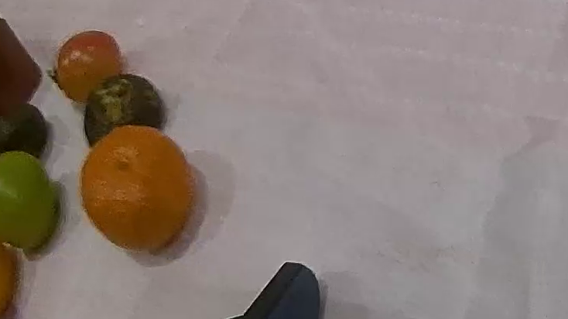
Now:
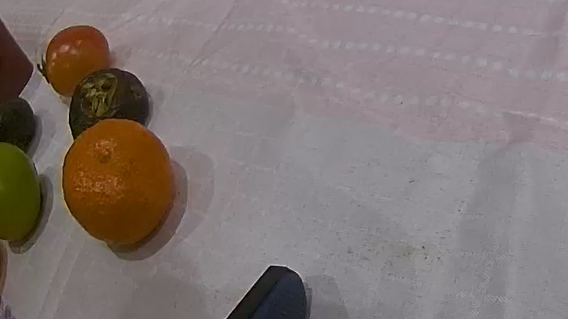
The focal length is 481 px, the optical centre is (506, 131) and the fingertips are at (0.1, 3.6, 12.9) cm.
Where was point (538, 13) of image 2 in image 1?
[554, 15]
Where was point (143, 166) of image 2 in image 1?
[163, 172]
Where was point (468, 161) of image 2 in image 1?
[492, 164]
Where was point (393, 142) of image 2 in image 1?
[417, 145]
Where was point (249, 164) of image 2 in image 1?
[272, 169]
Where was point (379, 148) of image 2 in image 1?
[404, 152]
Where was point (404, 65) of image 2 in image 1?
[425, 68]
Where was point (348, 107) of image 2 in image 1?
[371, 111]
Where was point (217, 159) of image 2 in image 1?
[238, 164]
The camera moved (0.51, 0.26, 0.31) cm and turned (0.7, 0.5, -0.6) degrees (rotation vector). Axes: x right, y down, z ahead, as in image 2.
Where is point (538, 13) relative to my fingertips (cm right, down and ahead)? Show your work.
In image 1: (554, 15)
Lens distortion: small
With the camera's turn undone = (554, 15) rotated by (-0.7, -0.5, 0.6) degrees = (551, 22)
Parallax in x = 551 - 538 = 13 px
Pixels from centre = 551 - 506 = 45 px
Depth = (focal length × move right - pixels from centre × move ahead) / parallax = (481 × 0.51 - 45 × 0.31) / 13 = (245.31 - 13.95) / 13 = 231.36 / 13 = 17.8 cm
Right of the camera = (x - centre x) × depth / focal length = (538 - 506) × 17.8 / 481 = 1.2 cm
Down from the camera = (y - centre y) × depth / focal length = (13 - 131) × 17.8 / 481 = -4.4 cm
Offset = (right, down, depth) - fingertips = (1.2, -4.4, 17.8) - (0.1, 3.6, 12.9) = (1.1, -8.0, 4.9) cm
Between the fingers? no
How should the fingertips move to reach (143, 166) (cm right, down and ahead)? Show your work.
In image 1: (163, 172)
Lens distortion: too large to triangulate
Depth by eye ≈ 11.0 cm
Right of the camera ≈ -10.6 cm
Down from the camera ≈ 1.0 cm
Offset = (right, down, depth) - fingertips = (-10.6, 1.0, 11.0) - (0.1, 3.6, 12.9) = (-10.7, -2.6, -1.9) cm
Between the fingers? no
